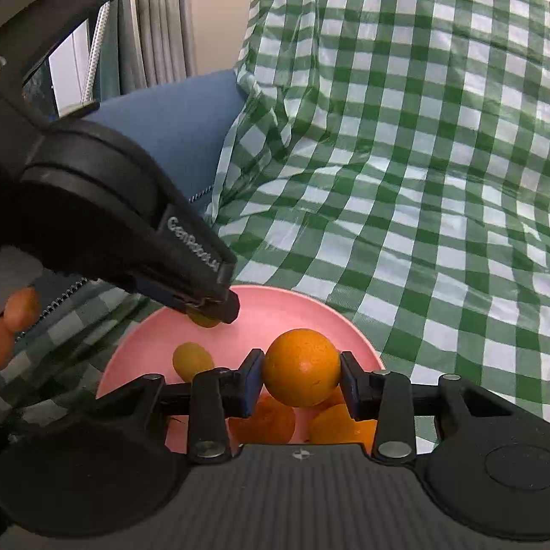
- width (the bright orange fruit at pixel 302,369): 3.1 cm
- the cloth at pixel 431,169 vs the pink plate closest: The pink plate
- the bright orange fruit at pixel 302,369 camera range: 11.9 cm
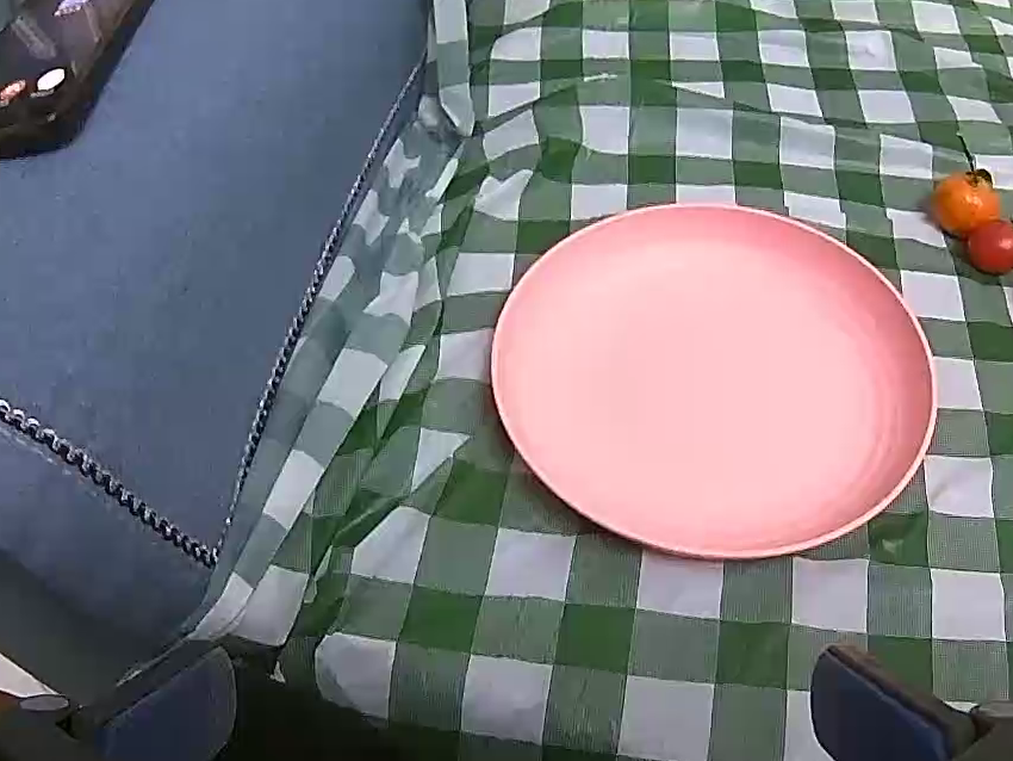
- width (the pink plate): 19.6 cm
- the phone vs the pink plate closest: The phone
